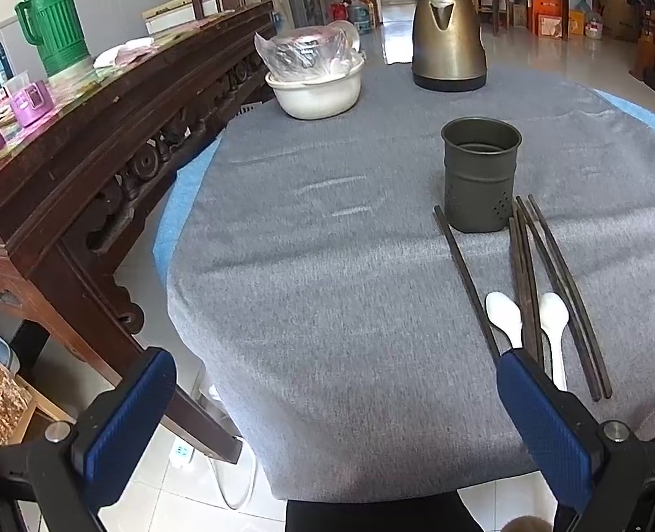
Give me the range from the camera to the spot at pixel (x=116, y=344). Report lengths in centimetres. Roughly 48.3 cm.
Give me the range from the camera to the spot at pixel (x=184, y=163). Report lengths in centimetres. Roughly 63.3 cm.
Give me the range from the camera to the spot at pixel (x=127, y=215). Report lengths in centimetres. Roughly 50.9 cm.
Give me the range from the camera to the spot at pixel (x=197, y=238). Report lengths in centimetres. Roughly 46.3 cm.
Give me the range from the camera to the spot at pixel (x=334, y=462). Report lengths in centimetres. Roughly 27.5 cm.
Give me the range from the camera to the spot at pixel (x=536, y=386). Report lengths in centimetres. Roughly 8.4 cm.
